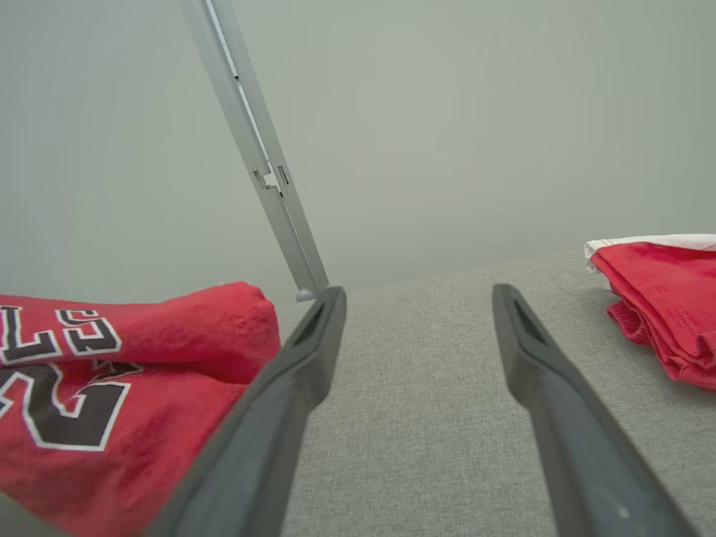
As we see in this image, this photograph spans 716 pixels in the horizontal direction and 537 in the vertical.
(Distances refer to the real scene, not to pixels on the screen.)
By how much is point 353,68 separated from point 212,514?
68.1cm

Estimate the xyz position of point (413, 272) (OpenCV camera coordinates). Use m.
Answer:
(0.120, 0.009, 0.774)

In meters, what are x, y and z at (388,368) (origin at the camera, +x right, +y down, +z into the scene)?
(0.027, 0.086, 0.315)

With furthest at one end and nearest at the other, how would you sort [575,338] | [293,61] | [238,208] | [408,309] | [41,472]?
[238,208]
[293,61]
[408,309]
[575,338]
[41,472]

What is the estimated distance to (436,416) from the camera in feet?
0.841

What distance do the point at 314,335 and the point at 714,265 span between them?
1.123ft

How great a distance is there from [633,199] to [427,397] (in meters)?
0.639

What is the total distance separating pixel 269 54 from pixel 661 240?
63.5 cm

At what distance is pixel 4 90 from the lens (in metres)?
0.728

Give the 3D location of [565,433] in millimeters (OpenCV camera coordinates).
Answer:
(38, 30, 62)

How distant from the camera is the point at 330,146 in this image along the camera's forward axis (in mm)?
687

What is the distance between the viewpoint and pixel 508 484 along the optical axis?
20.1 centimetres

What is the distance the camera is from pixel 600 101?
57.9cm

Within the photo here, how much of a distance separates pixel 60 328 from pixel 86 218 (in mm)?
712

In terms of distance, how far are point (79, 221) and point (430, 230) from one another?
0.730 metres

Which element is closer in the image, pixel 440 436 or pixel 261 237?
pixel 440 436

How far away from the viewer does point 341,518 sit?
0.712 feet

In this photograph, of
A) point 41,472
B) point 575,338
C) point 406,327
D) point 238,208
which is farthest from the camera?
point 238,208

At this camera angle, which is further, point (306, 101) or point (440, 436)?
point (306, 101)

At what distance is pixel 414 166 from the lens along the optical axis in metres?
0.679

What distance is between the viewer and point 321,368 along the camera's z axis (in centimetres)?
8.8

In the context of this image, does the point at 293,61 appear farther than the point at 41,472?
Yes

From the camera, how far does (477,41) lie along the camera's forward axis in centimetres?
57.6
